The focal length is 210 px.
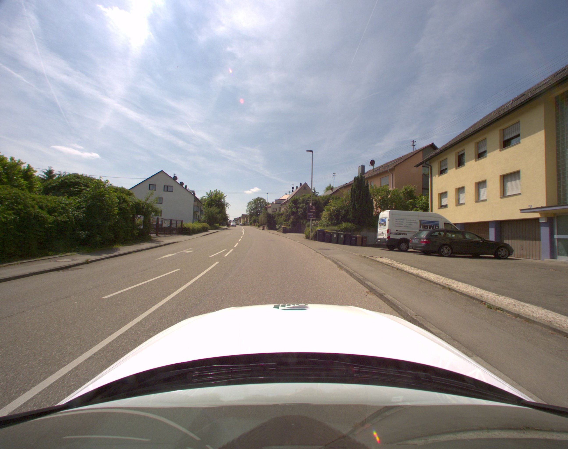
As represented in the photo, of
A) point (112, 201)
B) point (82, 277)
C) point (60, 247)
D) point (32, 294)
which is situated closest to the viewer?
point (32, 294)

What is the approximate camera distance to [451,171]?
16.7 meters

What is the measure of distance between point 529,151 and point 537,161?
68 cm

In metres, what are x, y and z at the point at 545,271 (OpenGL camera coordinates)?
(8.50, -1.56, -7.00)

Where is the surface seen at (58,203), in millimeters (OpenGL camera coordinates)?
(-11993, 1013, -11097)

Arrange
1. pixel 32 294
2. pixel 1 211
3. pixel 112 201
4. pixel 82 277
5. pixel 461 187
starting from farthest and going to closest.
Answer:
pixel 461 187 → pixel 112 201 → pixel 1 211 → pixel 82 277 → pixel 32 294

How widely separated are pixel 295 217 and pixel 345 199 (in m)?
13.7

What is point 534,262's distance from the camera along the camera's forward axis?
962 cm

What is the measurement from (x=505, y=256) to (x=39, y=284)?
19049 mm

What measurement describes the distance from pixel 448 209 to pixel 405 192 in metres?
5.43

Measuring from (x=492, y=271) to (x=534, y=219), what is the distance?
8.07 metres

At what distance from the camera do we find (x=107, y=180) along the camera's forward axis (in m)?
12.7

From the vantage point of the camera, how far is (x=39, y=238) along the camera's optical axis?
30.8ft

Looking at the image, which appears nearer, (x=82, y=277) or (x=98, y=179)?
(x=82, y=277)

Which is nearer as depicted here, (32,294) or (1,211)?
(32,294)

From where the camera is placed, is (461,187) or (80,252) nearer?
(80,252)

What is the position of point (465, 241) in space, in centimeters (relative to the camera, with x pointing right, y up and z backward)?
(925, -96, -1110)

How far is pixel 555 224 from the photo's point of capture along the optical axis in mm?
10140

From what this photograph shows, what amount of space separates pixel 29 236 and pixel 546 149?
24.0m

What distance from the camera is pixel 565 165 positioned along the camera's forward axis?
32.6 feet

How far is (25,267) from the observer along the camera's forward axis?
7761 millimetres

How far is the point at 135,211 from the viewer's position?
16.3 meters

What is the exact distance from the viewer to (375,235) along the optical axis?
19.2m
